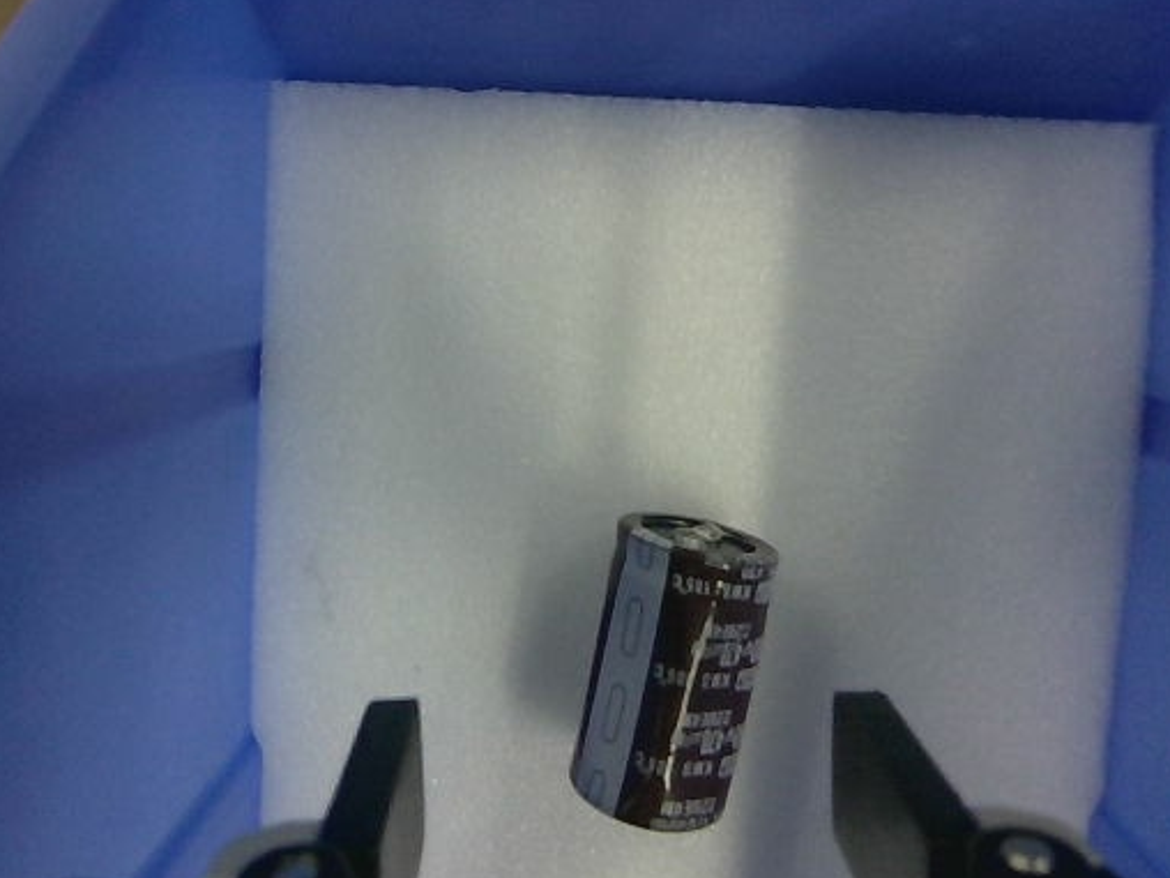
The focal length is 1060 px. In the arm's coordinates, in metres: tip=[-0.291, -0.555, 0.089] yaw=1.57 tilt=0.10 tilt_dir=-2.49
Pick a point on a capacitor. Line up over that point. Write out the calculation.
Capacitor: at (673, 667)
Where the gripper would land: (622, 673)
Gap right in the image ~ 0.009 m
Gap up in the image ~ 0.002 m
Image right, in the arm's axes = (cos(yaw), sin(yaw)) = (cos(1.57), sin(1.57)) = (0.001, 1.000)
Image up, in the arm's axes = (-sin(yaw), cos(yaw)) = (-1.000, 0.001)
Move = gap right * image right + gap up * image up = 0.009 * (0.001, 1.000) + 0.002 * (-1.000, 0.001) = (-0.002, 0.009) m
Target = tip + move = (-0.291, -0.555) + (-0.002, 0.009) = (-0.293, -0.546) m
Length of the move = sqrt((-0.002)**2 + 0.009**2) = 0.009 m
Lined up already (within 0.02 m)? 0.009 < 0.02, so yes
